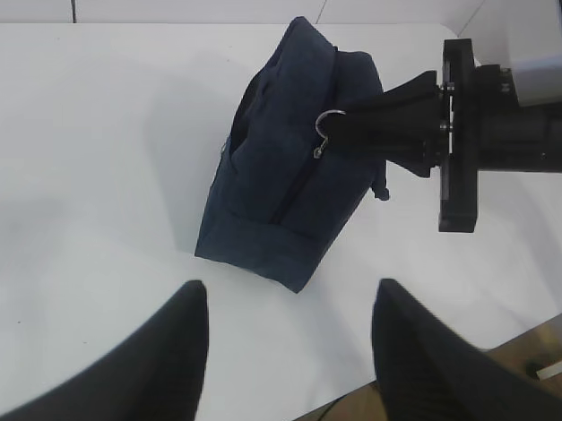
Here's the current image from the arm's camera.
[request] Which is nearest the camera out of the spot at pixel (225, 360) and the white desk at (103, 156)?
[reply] The spot at pixel (225, 360).
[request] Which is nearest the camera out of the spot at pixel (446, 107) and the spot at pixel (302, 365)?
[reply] The spot at pixel (446, 107).
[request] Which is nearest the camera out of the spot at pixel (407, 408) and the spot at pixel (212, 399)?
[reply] The spot at pixel (407, 408).
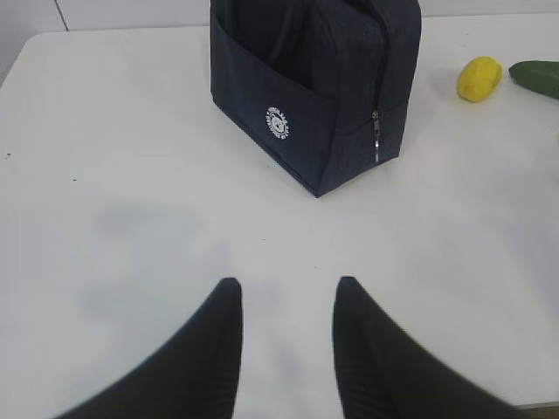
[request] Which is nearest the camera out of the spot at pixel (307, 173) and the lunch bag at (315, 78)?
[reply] The lunch bag at (315, 78).
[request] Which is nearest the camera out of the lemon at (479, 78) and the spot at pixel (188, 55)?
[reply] The lemon at (479, 78).
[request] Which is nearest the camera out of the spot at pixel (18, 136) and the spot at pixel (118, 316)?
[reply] The spot at pixel (118, 316).
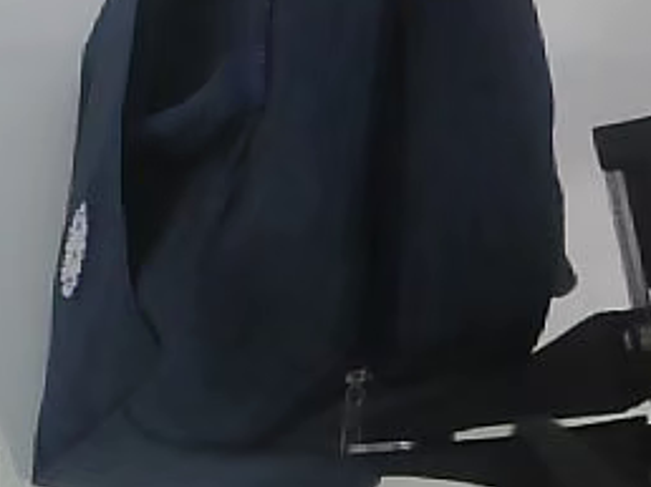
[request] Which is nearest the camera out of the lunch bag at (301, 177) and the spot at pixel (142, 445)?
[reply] The lunch bag at (301, 177).
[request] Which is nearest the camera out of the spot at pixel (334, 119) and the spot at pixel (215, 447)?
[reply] The spot at pixel (334, 119).
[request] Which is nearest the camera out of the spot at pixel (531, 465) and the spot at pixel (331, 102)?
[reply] The spot at pixel (531, 465).
